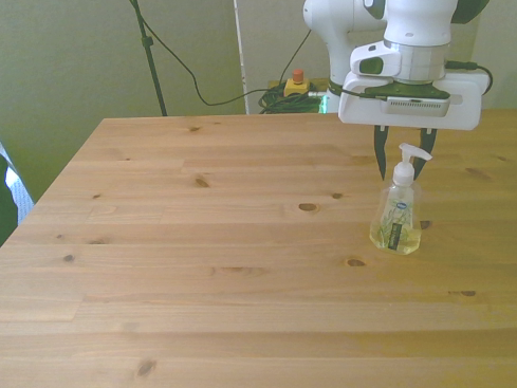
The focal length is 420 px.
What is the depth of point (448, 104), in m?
0.58
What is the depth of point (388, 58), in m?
0.55
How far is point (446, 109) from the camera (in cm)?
58.4
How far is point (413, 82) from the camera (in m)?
0.56
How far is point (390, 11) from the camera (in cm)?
53.6
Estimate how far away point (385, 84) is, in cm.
57.0
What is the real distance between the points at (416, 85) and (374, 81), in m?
0.06
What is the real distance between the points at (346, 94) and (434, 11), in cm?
15.6
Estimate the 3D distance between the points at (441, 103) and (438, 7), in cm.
13.6
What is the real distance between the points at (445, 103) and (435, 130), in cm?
4.7
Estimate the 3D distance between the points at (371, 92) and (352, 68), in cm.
5.1
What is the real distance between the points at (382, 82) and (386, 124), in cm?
7.0
